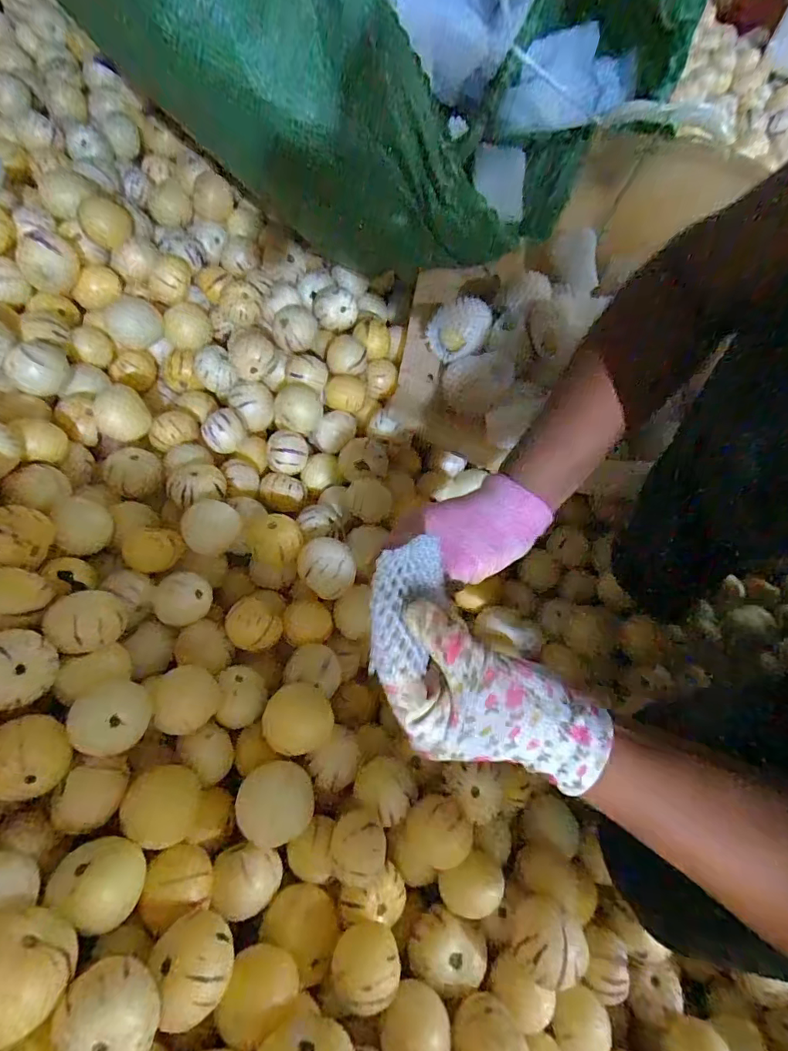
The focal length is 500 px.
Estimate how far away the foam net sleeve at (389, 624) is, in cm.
29.2
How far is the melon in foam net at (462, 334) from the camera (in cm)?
56.7
